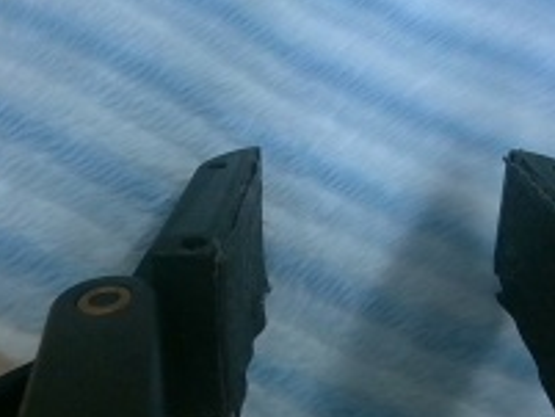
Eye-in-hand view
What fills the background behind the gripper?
The background is a soft-looking surface with blurry blue and white stripes.
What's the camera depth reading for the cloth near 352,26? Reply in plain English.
Estimated at 14.2 cm.
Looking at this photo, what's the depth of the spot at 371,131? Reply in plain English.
Roughly 13.8 cm.
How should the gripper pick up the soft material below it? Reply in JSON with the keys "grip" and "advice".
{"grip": "gentle pinch", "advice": "Pinch up a fold and lift slowly so the material doesn't snag or slip."}
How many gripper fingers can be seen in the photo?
Two gripper fingers can be seen.
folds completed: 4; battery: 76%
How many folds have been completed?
4 folds have been completed.
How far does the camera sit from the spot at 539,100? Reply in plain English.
14.1 cm.
